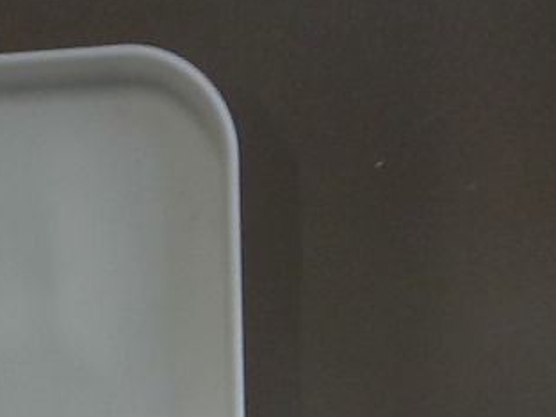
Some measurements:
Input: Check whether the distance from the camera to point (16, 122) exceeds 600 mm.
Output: no
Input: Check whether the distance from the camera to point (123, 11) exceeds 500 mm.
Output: no
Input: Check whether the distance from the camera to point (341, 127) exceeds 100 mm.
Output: yes
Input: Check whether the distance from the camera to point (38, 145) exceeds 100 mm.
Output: yes
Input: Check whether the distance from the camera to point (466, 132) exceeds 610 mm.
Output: no
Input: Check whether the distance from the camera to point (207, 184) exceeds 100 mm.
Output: yes
